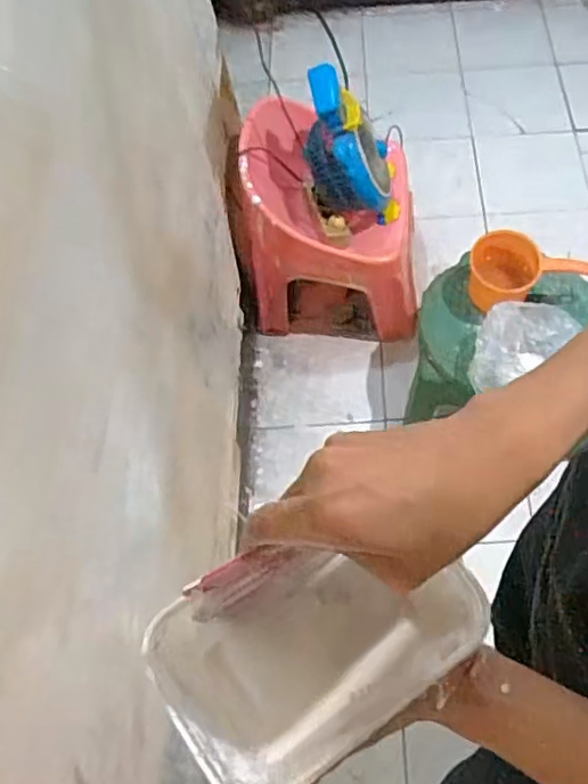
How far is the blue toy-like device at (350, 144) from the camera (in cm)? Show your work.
Opposite edges: (329, 63), (356, 215)
Actual span ≈ 30.4 cm
Span in pixels = sqrt((356 - 329)^2 + (215 - 63)^2) = 154 px
Focal length ≈ 670 px
Depth = focal length * actual span / span in pixels = 670 * 30.4 / 154 = 132.3 cm
